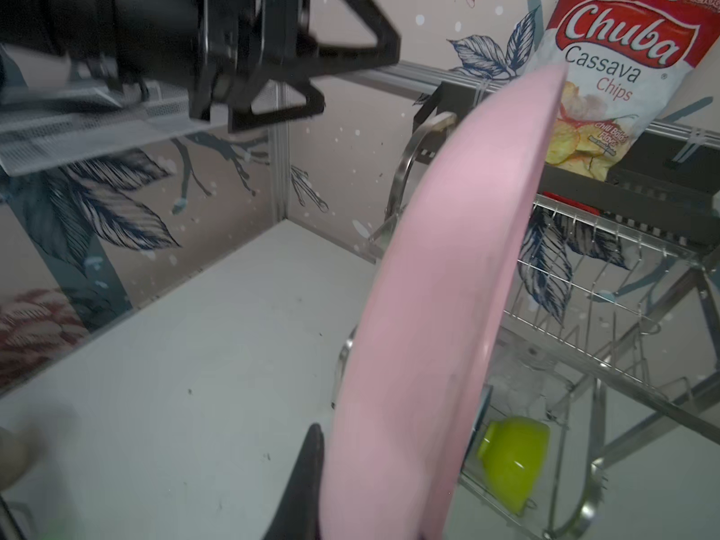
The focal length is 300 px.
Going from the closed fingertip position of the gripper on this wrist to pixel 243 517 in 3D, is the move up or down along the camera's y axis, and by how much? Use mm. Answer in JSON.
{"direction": "down", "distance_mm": 255}

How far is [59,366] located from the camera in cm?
49.1

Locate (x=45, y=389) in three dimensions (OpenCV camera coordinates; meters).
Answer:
(-0.509, 0.180, 0.462)

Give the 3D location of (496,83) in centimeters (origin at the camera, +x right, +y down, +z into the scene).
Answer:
(23.4, -30.3, 53.4)

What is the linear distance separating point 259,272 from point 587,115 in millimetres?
651

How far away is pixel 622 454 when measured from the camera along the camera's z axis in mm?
334

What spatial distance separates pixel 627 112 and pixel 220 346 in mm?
699

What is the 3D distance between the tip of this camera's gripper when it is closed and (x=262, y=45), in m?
0.138

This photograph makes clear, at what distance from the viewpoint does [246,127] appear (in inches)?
8.73

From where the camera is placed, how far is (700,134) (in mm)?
412

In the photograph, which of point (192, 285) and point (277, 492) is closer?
point (277, 492)

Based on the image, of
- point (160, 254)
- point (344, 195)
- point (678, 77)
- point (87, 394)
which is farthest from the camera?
point (344, 195)

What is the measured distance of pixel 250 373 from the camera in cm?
53.7

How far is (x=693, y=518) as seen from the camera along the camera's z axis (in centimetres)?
48.4

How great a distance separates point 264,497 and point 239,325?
290 millimetres

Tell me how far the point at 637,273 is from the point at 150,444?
842 millimetres

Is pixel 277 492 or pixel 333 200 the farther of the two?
pixel 333 200

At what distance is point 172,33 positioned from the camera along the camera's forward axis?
132 millimetres

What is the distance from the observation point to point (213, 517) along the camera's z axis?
389mm

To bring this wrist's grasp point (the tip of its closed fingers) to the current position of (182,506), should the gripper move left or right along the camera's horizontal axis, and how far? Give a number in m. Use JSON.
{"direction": "left", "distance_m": 0.229}

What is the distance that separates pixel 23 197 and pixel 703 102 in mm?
977

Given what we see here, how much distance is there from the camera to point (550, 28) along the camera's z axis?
41.6 centimetres

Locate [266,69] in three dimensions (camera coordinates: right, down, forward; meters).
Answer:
(-0.040, -0.080, 0.126)

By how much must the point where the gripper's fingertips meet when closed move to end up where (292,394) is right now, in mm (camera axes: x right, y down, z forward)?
(-112, 152, 426)

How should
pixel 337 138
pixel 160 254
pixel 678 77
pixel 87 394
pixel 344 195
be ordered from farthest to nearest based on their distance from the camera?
pixel 344 195, pixel 337 138, pixel 160 254, pixel 87 394, pixel 678 77

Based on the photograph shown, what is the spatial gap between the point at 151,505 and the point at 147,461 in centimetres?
5.4

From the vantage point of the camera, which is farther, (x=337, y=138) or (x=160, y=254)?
(x=337, y=138)
